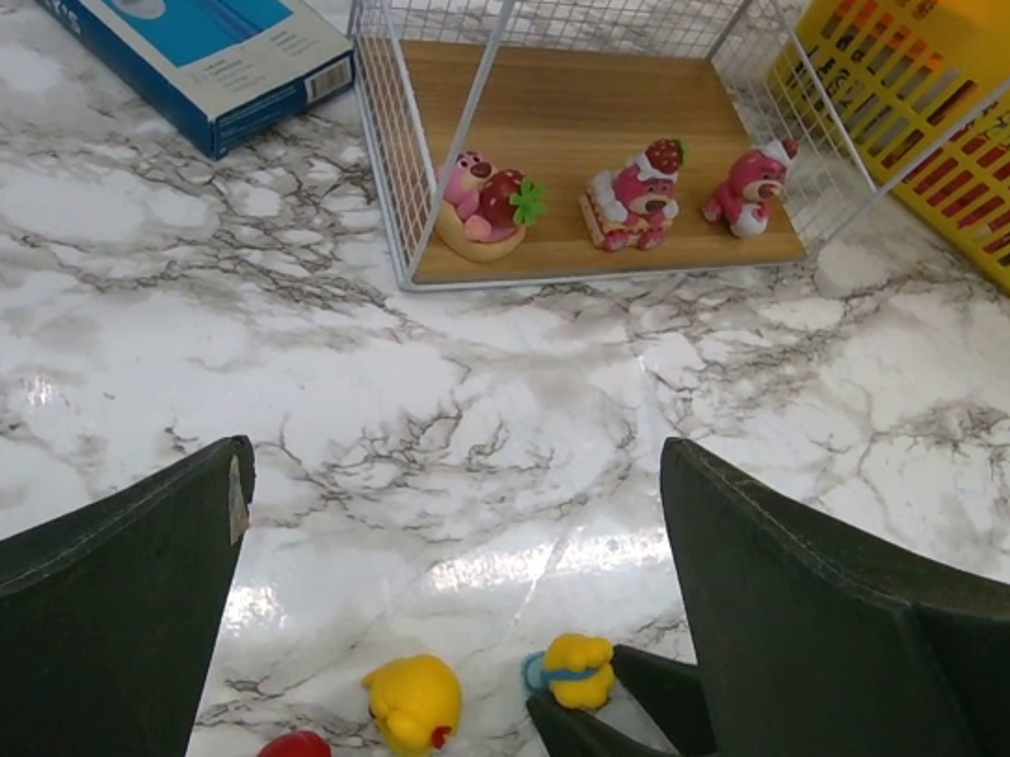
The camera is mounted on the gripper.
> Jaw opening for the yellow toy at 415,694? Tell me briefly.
It measures about 1.3 inches.
